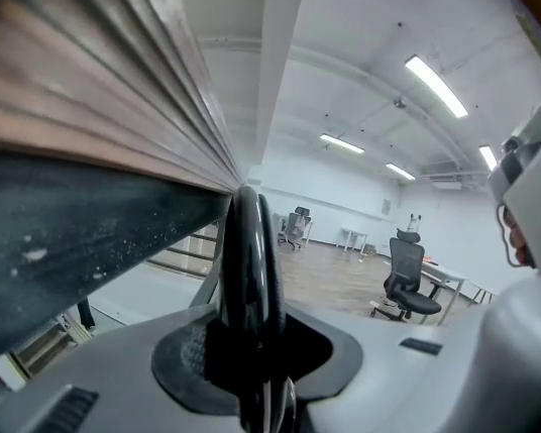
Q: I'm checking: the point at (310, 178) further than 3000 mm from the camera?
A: Yes
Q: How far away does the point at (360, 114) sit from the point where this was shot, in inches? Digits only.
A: 114.4
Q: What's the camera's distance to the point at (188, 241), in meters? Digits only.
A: 1.374
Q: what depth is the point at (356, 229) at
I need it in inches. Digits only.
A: 209.3
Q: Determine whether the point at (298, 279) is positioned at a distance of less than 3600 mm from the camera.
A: Yes
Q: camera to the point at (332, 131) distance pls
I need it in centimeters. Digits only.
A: 384.7
